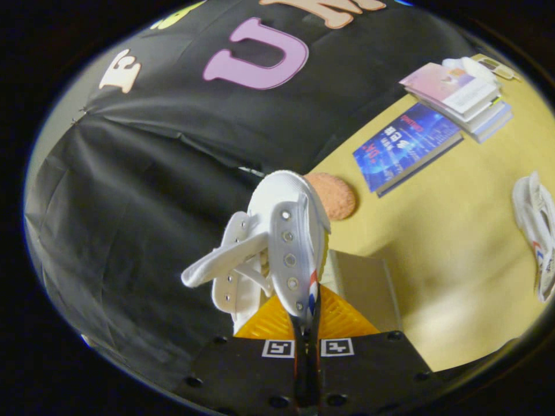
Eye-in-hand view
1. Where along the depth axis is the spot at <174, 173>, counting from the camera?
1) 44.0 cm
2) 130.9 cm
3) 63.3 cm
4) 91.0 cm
3)
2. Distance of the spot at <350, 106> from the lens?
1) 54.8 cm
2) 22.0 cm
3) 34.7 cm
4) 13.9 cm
1)
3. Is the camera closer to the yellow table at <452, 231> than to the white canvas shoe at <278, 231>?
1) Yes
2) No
2)
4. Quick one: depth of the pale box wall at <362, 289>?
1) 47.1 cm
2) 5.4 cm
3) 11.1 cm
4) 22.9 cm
4)
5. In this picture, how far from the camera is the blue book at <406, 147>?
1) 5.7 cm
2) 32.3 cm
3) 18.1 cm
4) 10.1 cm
2)
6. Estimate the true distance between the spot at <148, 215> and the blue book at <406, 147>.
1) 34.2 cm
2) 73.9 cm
2)
